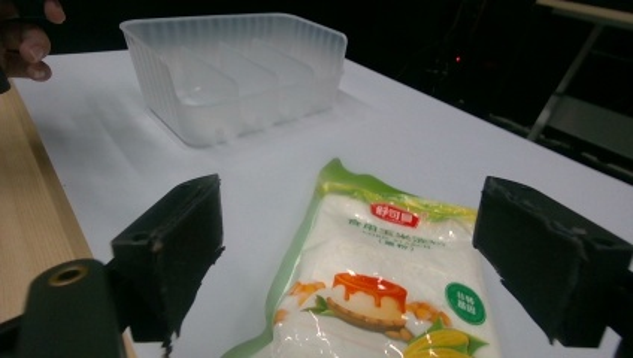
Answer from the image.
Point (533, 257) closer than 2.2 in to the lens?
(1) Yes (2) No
(2)
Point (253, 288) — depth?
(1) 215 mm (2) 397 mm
(1)
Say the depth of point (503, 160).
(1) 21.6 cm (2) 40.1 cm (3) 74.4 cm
(2)
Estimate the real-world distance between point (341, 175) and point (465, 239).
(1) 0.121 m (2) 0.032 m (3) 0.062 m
(1)
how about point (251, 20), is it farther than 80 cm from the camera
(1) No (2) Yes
(1)
